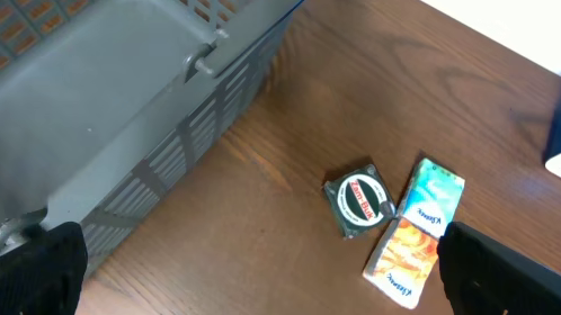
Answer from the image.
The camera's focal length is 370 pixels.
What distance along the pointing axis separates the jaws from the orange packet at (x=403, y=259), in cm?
About 20.1 centimetres
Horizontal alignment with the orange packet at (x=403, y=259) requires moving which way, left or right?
Right
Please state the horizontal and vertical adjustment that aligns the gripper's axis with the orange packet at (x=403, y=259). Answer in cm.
14.8 centimetres right; 22.6 centimetres down
